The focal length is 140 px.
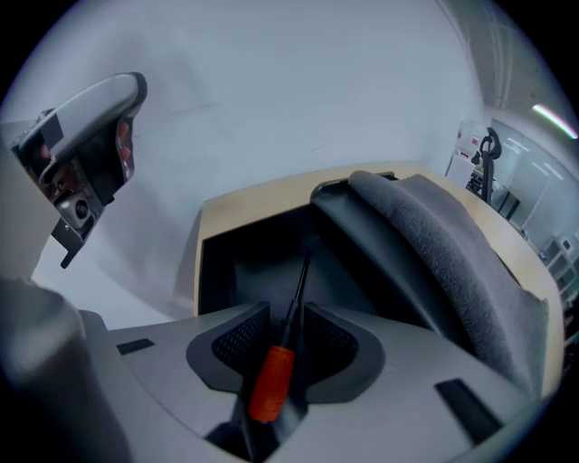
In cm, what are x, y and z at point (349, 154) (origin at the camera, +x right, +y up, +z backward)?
(20.8, 26.9, -41.3)

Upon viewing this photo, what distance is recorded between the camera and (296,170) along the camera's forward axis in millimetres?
385

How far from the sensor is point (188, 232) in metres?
0.36

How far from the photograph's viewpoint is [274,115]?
0.868 ft

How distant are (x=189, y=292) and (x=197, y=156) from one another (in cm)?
54.8

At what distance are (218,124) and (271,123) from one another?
12.3cm

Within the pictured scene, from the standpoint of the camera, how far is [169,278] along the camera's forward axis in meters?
0.41

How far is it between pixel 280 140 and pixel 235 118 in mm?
120

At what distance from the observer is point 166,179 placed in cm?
25.2

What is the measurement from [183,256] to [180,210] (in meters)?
0.17

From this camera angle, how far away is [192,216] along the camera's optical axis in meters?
0.34

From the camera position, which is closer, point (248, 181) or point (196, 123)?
point (196, 123)

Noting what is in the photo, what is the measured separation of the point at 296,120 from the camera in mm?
290

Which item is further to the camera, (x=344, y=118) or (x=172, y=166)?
(x=344, y=118)

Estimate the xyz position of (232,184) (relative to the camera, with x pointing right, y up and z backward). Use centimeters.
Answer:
(-15.3, 12.5, -33.7)

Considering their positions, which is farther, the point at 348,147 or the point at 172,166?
the point at 348,147

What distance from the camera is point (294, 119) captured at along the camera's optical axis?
0.29 m

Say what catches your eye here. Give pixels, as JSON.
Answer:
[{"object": "dark drawer", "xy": [242, 271]}, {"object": "screwdriver", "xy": [271, 382]}]
